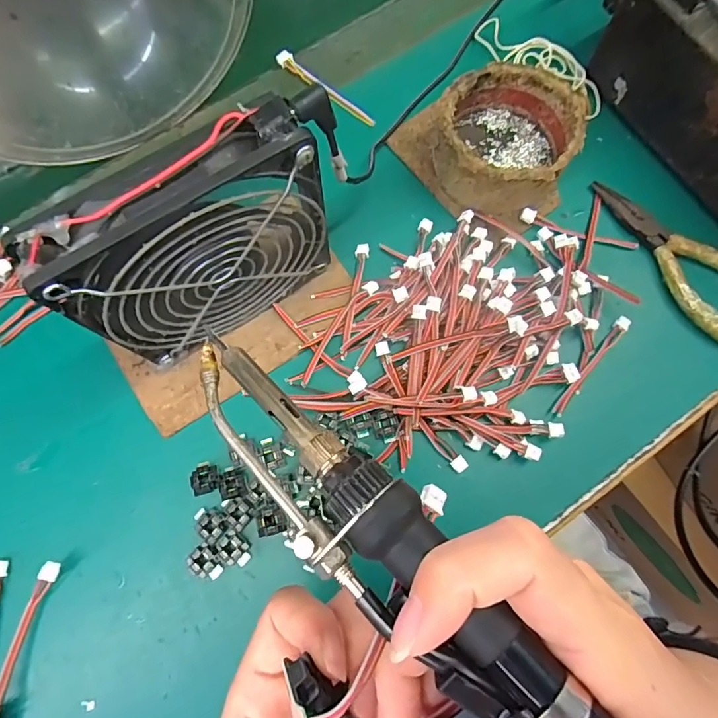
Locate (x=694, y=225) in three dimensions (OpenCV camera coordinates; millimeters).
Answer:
(227, -91, 315)

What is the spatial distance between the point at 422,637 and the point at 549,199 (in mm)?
281

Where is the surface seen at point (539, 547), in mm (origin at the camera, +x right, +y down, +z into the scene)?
(42, 44, 110)

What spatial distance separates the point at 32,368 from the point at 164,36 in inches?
8.54

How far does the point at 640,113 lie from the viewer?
302mm

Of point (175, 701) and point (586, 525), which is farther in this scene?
point (586, 525)

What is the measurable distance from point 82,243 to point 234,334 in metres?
0.121

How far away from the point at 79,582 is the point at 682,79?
44.3 cm

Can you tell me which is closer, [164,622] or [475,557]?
[475,557]

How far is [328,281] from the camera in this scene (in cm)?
29.2

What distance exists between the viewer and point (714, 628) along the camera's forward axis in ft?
2.670

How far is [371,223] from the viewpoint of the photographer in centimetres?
30.5

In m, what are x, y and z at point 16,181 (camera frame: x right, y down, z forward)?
(-0.236, -0.122, 0.321)

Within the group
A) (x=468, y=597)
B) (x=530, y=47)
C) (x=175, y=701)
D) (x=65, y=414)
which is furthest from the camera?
(x=530, y=47)

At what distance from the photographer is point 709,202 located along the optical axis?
0.971 feet

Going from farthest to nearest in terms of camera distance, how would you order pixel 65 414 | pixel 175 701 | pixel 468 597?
pixel 65 414
pixel 175 701
pixel 468 597

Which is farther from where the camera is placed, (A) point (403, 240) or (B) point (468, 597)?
(A) point (403, 240)

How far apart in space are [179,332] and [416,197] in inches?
6.80

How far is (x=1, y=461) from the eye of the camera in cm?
26.6

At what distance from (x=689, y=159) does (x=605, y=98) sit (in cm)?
7.0

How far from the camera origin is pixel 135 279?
0.187 meters

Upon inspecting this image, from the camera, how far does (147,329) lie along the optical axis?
224mm

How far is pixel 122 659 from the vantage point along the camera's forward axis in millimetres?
245
